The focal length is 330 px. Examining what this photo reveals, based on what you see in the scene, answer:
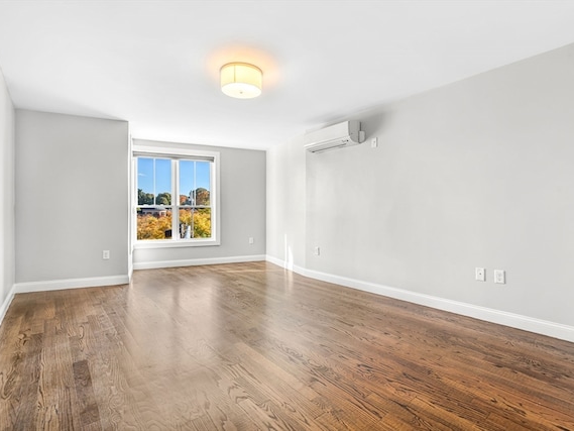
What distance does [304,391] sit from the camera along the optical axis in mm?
1777

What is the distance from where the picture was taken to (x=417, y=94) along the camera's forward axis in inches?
139

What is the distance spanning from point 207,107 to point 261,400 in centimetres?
338

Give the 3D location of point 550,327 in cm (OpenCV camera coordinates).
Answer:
(207, 88, 254)

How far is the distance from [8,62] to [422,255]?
4.27 meters

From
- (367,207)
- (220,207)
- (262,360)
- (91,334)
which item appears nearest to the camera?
(262,360)

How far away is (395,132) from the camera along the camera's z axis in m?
3.77

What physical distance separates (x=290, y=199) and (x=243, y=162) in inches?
56.2

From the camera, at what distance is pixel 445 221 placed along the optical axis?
328 centimetres

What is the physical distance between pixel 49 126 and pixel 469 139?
4961 millimetres

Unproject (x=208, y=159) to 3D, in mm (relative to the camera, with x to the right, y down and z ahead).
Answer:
(-1516, -1071, 6405)

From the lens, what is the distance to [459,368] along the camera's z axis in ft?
6.61

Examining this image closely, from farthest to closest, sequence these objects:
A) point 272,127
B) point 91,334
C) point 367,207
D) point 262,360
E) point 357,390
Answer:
point 272,127 → point 367,207 → point 91,334 → point 262,360 → point 357,390

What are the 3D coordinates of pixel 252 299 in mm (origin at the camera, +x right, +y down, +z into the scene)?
(-389, 957, 3772)

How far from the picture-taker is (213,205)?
647 cm

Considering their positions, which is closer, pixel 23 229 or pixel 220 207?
pixel 23 229

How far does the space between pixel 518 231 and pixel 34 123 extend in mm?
5527

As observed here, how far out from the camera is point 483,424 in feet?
4.84

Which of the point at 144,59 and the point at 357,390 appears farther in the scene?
the point at 144,59

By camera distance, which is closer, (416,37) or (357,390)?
(357,390)

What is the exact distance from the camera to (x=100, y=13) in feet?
7.05

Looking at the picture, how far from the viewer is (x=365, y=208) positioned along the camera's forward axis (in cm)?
416

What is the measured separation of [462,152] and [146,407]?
322 centimetres
